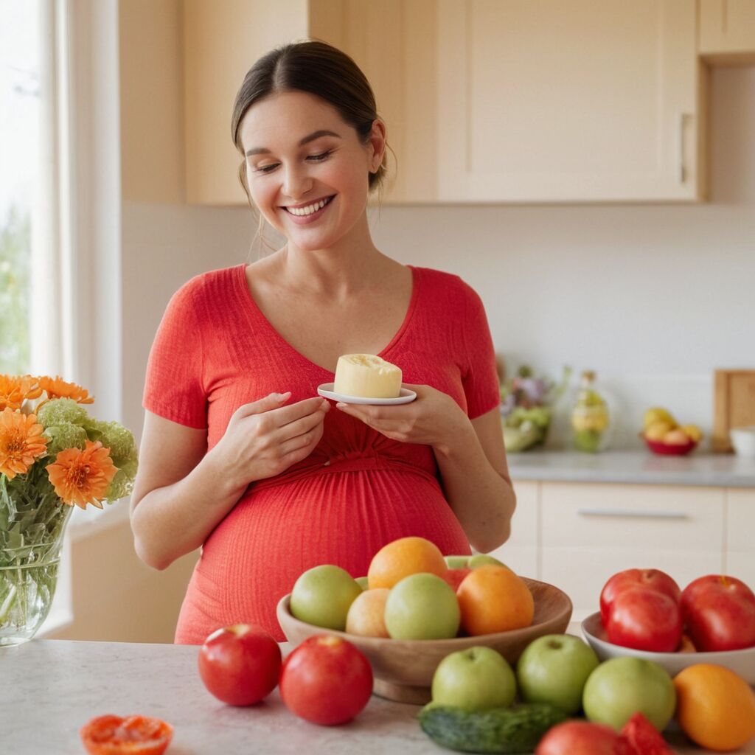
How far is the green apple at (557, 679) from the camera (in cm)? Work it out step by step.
Edge pixels: (567, 634), (544, 704)
Real span ≈ 6.3 cm
Span in the image = √((567 − 544)² + (704 − 634)²) = 74 px
Focal length ≈ 1050 px
Depth = focal length × real span / span in the image = 1050 × 6.3 / 74 = 89.4 cm
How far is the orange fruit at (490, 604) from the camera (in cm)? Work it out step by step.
Edge pixels: (457, 599), (533, 599)
Real span ≈ 7.0 cm
Span in the image = 533 − 457 = 76 px
Depth = focal length × real span / span in the image = 1050 × 7.0 / 76 = 96.7 cm
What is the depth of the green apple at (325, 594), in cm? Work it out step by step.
Edge pixels: (336, 566), (309, 625)
Real span ≈ 6.2 cm
Span in the image = √((336 − 309)² + (625 − 566)²) = 65 px
Depth = focal length × real span / span in the image = 1050 × 6.2 / 65 = 100.2 cm
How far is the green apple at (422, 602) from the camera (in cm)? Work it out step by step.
Edge pixels: (384, 608), (460, 608)
Real span ≈ 6.7 cm
Span in the image = 460 − 384 = 76 px
Depth = focal length × real span / span in the image = 1050 × 6.7 / 76 = 92.6 cm
